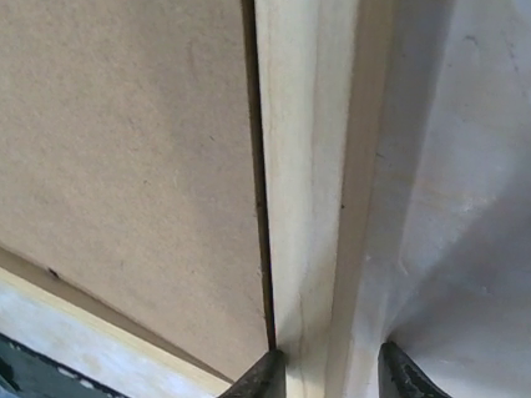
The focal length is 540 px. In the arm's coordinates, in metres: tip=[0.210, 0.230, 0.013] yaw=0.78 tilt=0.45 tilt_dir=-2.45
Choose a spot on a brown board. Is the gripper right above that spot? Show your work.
Brown board: at (33, 97)
Going straight down, the gripper lands at: (332, 351)
Gap right in the image ≈ -0.093 m
Gap up in the image ≈ 0.050 m
Image right, in the arm's axes = (cos(yaw), sin(yaw)) = (cos(0.78), sin(0.78)) = (0.711, 0.703)
Image up, in the arm's axes = (-sin(yaw), cos(yaw)) = (-0.703, 0.711)
Move = gap right × image right + gap up × image up = -0.093 × (0.711, 0.703) + 0.050 × (-0.703, 0.711) = (-0.101, -0.030) m
Target = tip + move = (0.210, 0.230) + (-0.101, -0.030) = (0.109, 0.200) m
Distance to move = √((-0.101)² + (-0.030)²) = 0.105 m
Lined up (within 0.02 m)? 0.105 ≥ 0.02, so no
